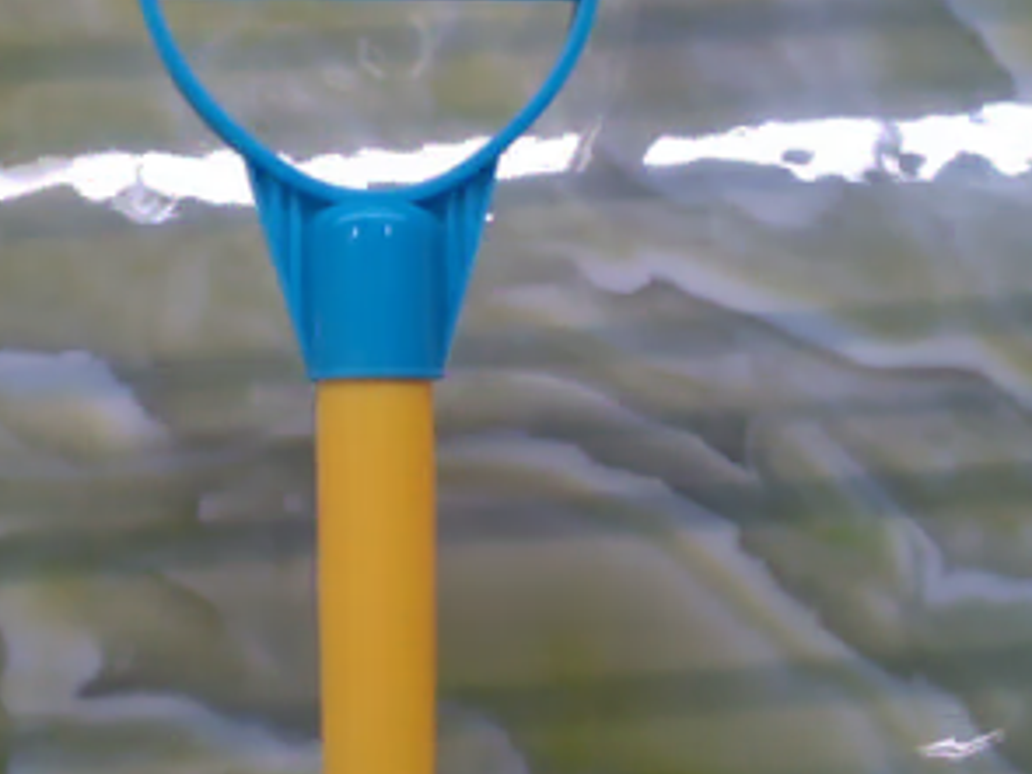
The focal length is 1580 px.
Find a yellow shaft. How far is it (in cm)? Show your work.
Location: (376, 415)
Edge pixels: (323, 640), (435, 640)
Span in the image = 435 − 323 = 112 px
True span ≈ 1.1 cm
Distance from the camera = focal length × true span ÷ span in the image = 1580 × 1.1 ÷ 112 = 15.5 cm
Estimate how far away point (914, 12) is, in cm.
38.7
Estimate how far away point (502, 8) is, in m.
0.38
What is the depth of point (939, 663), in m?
0.34
